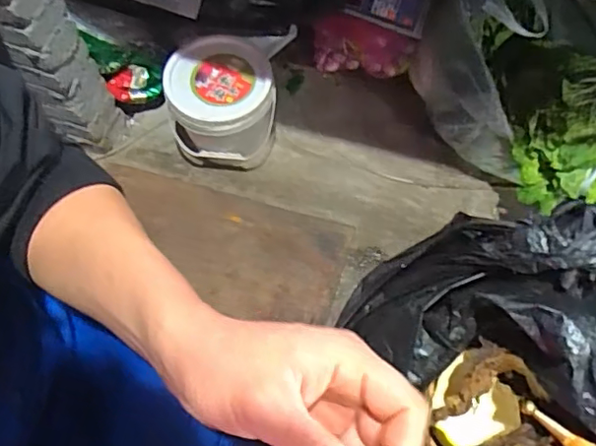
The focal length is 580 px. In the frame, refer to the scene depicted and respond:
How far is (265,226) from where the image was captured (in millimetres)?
1273

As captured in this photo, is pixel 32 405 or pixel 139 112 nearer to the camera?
pixel 32 405

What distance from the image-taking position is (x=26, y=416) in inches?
16.62

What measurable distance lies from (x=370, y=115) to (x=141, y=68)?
546 millimetres

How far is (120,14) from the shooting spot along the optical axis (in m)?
1.24

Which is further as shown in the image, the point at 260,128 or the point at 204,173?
the point at 204,173

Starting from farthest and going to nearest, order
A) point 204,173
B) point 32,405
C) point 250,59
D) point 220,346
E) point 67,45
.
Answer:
1. point 204,173
2. point 250,59
3. point 67,45
4. point 32,405
5. point 220,346

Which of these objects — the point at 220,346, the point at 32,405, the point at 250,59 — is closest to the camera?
the point at 220,346

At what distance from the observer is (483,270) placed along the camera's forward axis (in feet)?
0.97

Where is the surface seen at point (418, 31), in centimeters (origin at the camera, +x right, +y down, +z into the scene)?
(25.6, -41.0, 122.8)

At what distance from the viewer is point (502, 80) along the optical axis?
3.813 ft

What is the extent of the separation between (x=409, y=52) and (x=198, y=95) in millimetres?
473

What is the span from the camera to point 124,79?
51.95 inches

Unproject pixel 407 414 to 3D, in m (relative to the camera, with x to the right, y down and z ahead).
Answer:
(0.049, 0.085, 0.258)

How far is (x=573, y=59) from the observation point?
1.05 m

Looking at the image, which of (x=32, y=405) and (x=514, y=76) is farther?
(x=514, y=76)

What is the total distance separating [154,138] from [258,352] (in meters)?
1.18

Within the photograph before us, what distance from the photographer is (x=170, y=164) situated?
4.463 feet

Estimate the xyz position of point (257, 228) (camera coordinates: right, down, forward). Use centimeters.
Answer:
(-8.9, 1.3, 126.9)

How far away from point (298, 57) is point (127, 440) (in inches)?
45.55

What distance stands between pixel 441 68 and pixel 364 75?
0.24m

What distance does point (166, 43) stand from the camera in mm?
1313

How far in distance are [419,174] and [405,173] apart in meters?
0.03
